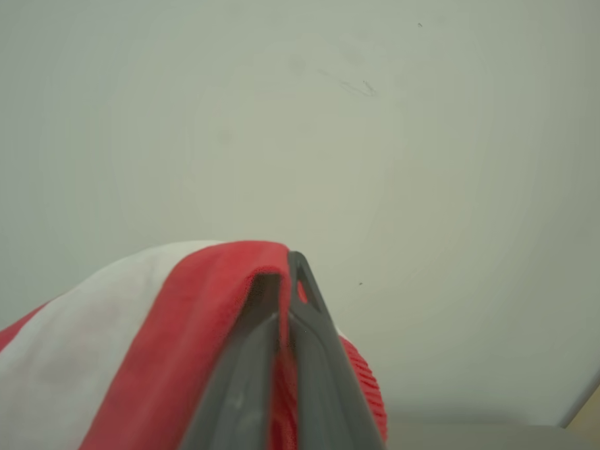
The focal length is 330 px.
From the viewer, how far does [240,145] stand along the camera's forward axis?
41.2 centimetres

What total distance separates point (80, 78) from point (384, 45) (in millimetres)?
360

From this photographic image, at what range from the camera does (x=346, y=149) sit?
1.426ft

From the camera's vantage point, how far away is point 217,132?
0.403 m

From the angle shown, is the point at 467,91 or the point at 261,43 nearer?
the point at 261,43

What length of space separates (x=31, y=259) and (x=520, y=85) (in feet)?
2.303

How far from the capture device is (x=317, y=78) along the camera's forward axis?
400 millimetres

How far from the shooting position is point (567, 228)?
0.512 meters

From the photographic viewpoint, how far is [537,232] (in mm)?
507

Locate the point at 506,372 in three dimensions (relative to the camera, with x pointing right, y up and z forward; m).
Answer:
(0.414, -0.295, 0.610)

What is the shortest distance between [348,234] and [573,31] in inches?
15.49

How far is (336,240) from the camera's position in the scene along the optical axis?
47.6 cm

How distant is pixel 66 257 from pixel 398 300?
0.501m

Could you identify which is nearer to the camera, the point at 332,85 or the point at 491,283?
the point at 332,85

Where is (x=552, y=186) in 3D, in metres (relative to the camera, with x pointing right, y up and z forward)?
(0.384, 0.058, 0.485)

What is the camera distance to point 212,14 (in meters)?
0.369
